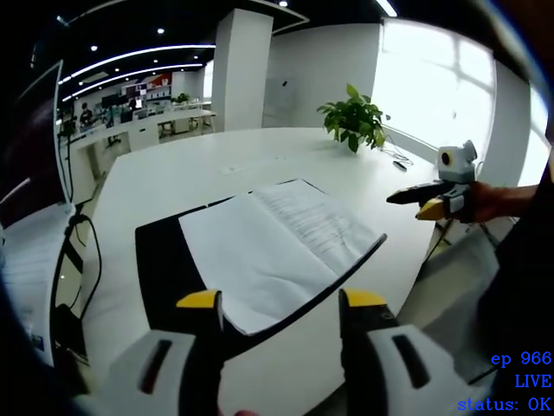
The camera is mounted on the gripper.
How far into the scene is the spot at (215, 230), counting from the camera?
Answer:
I'd say 13.7 in.
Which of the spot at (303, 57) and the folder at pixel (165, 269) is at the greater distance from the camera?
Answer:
That would be the spot at (303, 57).
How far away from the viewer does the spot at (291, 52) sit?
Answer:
Looks like 99.6 in.
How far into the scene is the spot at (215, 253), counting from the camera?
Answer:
About 11.9 in.
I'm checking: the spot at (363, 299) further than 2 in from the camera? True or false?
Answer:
True
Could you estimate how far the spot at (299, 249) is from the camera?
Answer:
The depth is 12.8 in.
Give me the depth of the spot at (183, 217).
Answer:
Roughly 14.6 in.
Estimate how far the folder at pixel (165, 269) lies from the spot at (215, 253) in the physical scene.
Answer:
Best guess: 3.8 in.
